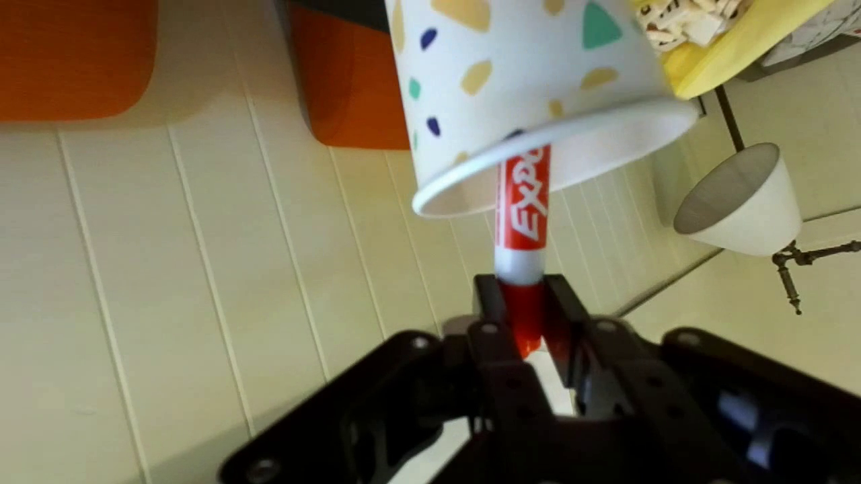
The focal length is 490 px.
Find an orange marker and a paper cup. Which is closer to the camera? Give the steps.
Orange marker: at (527, 215), depth ≈ 15.8 cm
Paper cup: at (511, 74), depth ≈ 12.7 cm
Depths: 12.7 < 15.8
Answer: paper cup
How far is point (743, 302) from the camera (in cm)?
151.2
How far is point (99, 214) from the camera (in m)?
0.383
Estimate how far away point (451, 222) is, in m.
0.659
